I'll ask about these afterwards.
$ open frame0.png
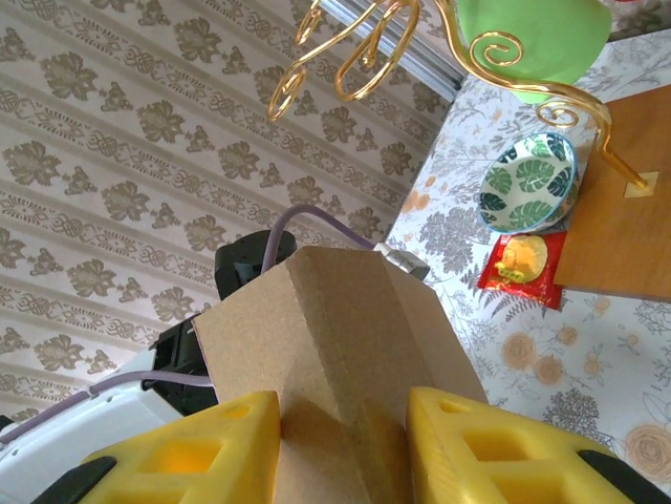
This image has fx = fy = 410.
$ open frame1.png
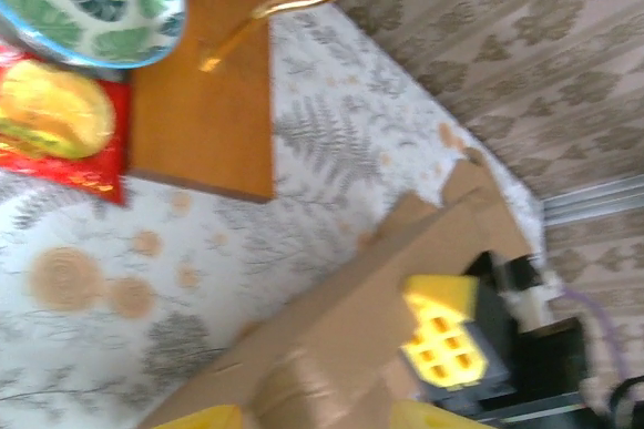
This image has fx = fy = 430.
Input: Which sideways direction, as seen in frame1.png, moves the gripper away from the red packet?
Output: right
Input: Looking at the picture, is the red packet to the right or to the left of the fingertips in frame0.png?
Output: right
